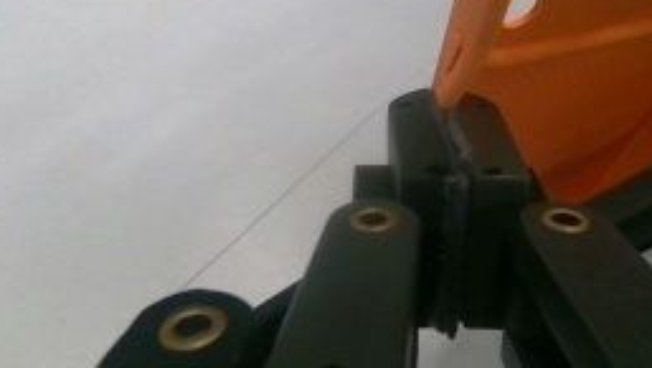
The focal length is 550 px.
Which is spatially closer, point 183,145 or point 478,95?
point 478,95

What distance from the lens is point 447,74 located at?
0.355 ft

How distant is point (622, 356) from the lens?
0.052m

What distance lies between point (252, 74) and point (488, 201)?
8.82 inches

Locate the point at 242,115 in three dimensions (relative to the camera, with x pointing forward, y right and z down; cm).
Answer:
(27.8, -4.0, -3.4)

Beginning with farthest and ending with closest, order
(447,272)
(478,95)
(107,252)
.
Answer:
1. (107,252)
2. (478,95)
3. (447,272)

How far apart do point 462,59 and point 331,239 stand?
0.155 ft

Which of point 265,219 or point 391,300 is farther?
point 265,219

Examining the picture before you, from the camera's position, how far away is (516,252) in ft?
0.256

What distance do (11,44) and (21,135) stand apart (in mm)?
51

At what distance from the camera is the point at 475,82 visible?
0.373 ft

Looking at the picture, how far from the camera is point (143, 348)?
2.50 inches

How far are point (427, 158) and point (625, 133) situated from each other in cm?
9.3

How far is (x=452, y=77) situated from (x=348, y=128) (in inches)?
7.12

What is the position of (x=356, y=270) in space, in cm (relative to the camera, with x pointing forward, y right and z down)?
(7.0, 0.4, 1.1)

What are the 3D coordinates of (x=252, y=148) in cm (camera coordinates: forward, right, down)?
(27.0, -3.4, -1.7)

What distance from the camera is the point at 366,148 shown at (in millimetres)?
283

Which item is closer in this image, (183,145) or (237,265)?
(237,265)

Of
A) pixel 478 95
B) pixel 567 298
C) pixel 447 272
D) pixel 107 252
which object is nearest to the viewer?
pixel 567 298

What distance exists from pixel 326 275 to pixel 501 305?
36 mm

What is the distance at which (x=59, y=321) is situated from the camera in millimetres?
217

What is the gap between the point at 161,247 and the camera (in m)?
0.238

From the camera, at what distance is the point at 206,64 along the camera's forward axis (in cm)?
29.0
